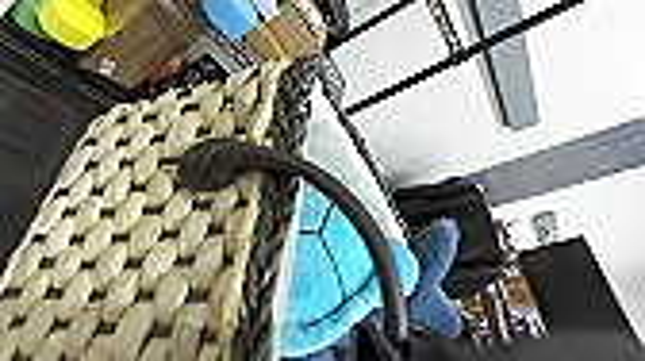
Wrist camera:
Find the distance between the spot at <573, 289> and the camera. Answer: approx. 171 cm
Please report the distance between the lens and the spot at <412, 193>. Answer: approx. 165 cm
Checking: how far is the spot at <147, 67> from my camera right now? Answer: approx. 87 cm
